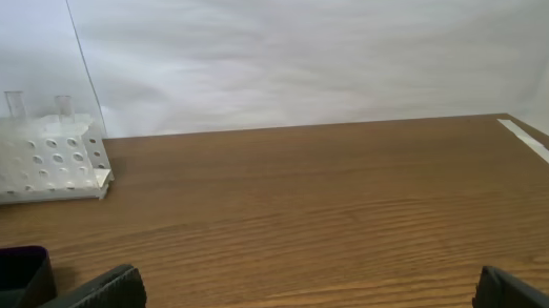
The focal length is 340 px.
How far does the arm still need to advance before the fingertips are even with the rack at (x=42, y=156)?
A: 0.126 m
B: 0.259 m
C: 0.030 m
D: 0.062 m
B
Horizontal alignment with the rack at (x=42, y=156) requires moving which way, left or right?
A: left
B: right
A
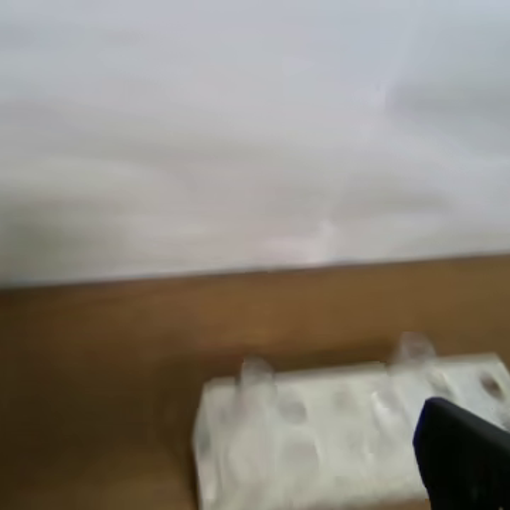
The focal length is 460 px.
How far does the arm still need to advance before the fingertips are even with the tube at (x=411, y=352)?
A: 0.455 m
B: 0.231 m
B
Horizontal alignment with the tube at (x=411, y=352) requires moving which way, left or right?
A: left
B: right
B
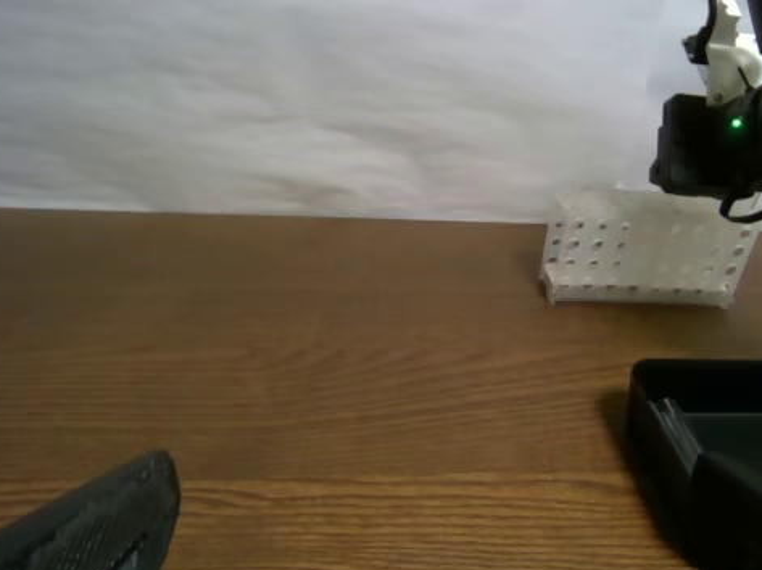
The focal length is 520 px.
How far does the arm still need to advance before the fingertips are even with the rack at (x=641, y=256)?
A: 0.372 m
B: 1.196 m
C: 0.667 m
A
Horizontal alignment with the rack requires moving which way, left or right?
A: left
B: right
B
